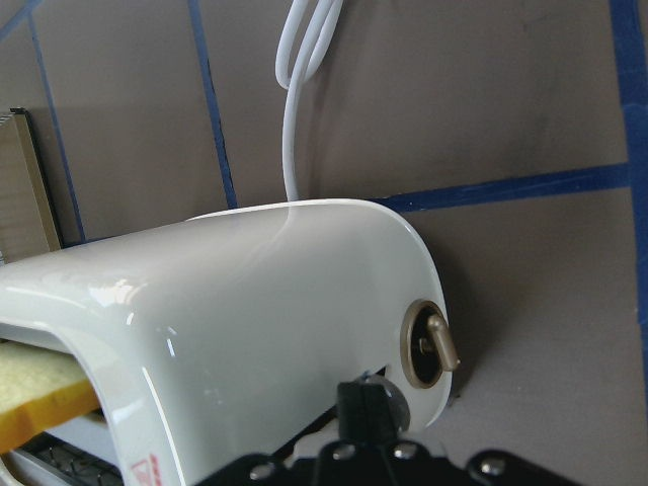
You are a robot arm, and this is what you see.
From this vantage point, how far off is the round brass-coloured dial at pixel [428, 345] in centimetres? Answer in a sentence.
Answer: The round brass-coloured dial at pixel [428, 345] has a depth from the camera of 20.7cm.
Is the camera more than 40cm away from the spot at pixel [494, 380]? True or false?
Answer: false
how much further back is the spot at pixel [174, 143] compared to the spot at pixel [206, 353]
Answer in centimetres. Answer in a sentence.
Answer: From the viewpoint, the spot at pixel [174, 143] is farther than the spot at pixel [206, 353] by approximately 22.3cm.
Estimate depth: the spot at pixel [28, 313]. Answer in centimetres. Answer in a sentence.
Answer: The spot at pixel [28, 313] lies at roughly 17.0cm from the camera.
How far does the camera sit from the spot at pixel [619, 41] in centimetres? Answer in a sentence.
Answer: Relative to the camera, the spot at pixel [619, 41] sits at a depth of 18.0cm.
How far from the spot at pixel [206, 353] is the round brass-coloured dial at pixel [428, 345] in centimetres? Answer in a sentence.
Answer: The 3D distance between the round brass-coloured dial at pixel [428, 345] and the spot at pixel [206, 353] comes to 10.7cm.
